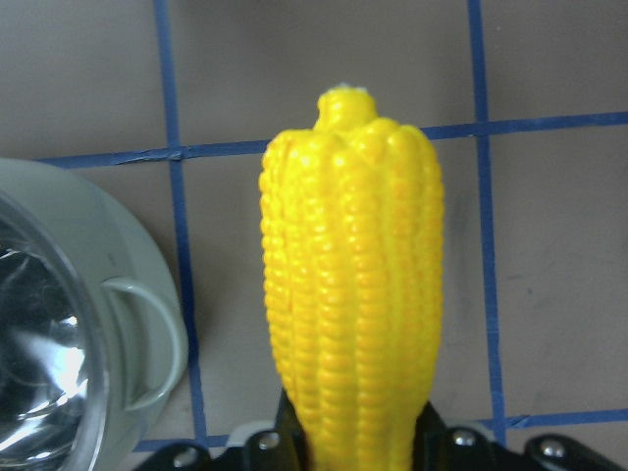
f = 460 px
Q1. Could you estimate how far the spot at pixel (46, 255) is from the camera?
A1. 0.234 meters

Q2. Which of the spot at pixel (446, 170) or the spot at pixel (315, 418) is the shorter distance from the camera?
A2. the spot at pixel (315, 418)

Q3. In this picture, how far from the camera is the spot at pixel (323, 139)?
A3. 0.109 meters

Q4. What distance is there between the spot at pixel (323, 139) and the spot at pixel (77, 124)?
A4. 0.320 meters

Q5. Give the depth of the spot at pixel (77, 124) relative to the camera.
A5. 0.358 meters

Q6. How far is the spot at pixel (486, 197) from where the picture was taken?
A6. 0.353 meters

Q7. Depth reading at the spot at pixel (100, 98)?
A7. 0.356 meters

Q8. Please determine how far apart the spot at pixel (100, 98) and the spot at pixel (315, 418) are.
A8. 0.329 meters

